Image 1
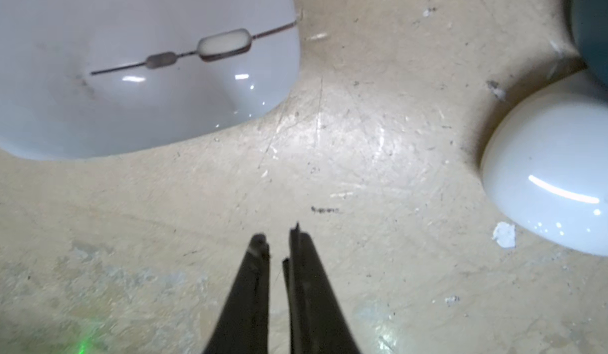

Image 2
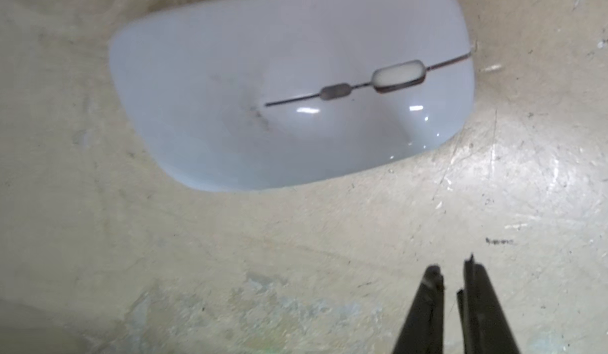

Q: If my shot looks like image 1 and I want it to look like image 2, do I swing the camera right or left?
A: left
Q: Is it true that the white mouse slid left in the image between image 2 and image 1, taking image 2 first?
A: yes
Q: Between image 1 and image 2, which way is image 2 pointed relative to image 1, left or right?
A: left
